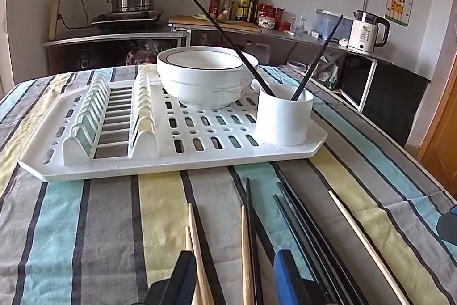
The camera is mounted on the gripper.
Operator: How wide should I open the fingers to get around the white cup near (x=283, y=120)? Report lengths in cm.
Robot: 6.5 centimetres
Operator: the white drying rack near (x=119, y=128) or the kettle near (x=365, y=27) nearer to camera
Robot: the white drying rack
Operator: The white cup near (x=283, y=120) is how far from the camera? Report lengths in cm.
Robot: 31.1 centimetres
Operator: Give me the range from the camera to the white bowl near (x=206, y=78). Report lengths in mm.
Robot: 335 millimetres
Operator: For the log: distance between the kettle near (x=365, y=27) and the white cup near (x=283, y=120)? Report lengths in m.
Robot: 1.273 metres
